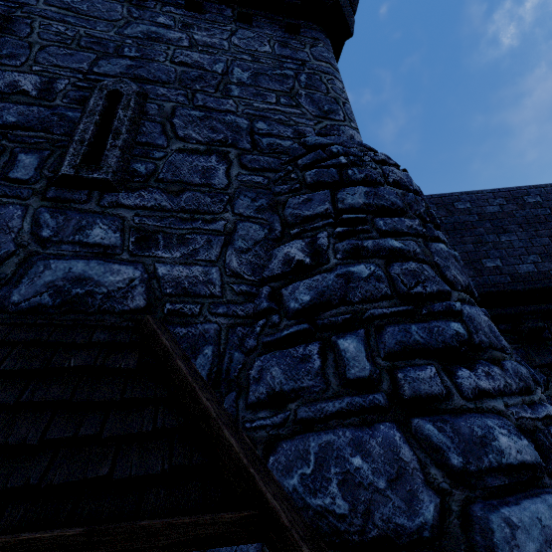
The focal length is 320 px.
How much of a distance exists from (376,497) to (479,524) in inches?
21.8

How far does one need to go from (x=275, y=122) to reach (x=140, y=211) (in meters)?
2.56

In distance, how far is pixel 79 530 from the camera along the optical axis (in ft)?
4.26

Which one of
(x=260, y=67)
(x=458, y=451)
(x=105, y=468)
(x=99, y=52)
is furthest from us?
(x=260, y=67)

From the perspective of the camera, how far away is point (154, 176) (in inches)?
146

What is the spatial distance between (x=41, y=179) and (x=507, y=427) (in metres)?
4.67

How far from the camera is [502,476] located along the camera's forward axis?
1944mm

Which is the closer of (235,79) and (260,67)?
(235,79)

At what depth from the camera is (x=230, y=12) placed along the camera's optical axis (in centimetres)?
643

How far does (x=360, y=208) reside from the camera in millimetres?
3563

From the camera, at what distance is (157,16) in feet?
18.7

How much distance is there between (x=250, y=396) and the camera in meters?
2.51

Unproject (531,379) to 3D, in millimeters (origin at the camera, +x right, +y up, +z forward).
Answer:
(2211, -887, 2778)

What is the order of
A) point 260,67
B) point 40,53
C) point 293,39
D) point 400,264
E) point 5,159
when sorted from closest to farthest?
point 400,264, point 5,159, point 40,53, point 260,67, point 293,39

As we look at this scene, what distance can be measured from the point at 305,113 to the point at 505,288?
187 inches

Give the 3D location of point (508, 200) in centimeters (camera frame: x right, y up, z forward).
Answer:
(510, 167, 691)

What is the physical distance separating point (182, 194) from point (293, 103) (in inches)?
109

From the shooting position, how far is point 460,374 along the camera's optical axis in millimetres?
2399

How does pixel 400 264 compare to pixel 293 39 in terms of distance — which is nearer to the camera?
pixel 400 264

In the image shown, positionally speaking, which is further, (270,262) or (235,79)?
(235,79)

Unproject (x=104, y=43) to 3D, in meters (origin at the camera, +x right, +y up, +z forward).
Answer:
(-2.69, 3.68, 4.91)

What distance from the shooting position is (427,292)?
2910 millimetres

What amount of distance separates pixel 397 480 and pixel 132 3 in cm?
810
